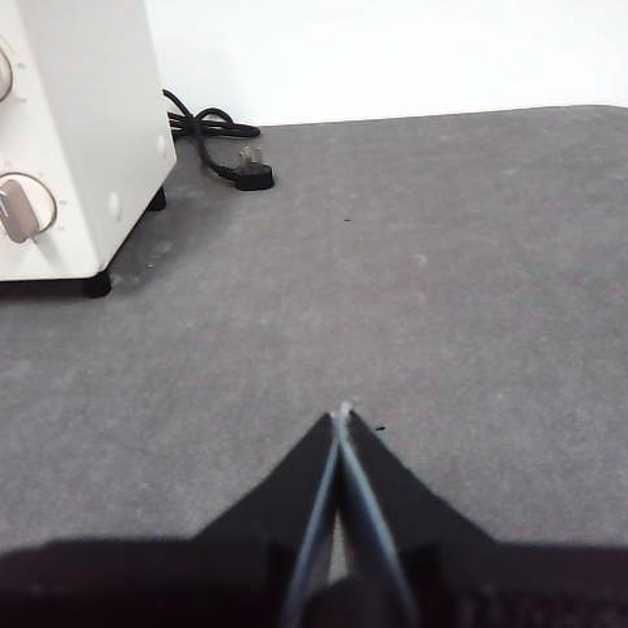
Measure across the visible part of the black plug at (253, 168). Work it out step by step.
True size: about 3.4 cm
Endpoints: (236, 168), (271, 168)
Size in the image = 271 - 236 = 35 px
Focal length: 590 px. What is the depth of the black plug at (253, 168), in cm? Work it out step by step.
Depth = focal length * true size / size in the image = 590 * 3.4 / 35 = 57.3 cm
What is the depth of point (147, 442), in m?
0.291
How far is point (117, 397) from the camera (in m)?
0.319
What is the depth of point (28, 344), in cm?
36.0
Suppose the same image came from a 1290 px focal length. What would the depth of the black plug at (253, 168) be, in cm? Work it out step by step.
Depth = focal length * true size / size in the image = 1290 * 3.4 / 35 = 125.3 cm
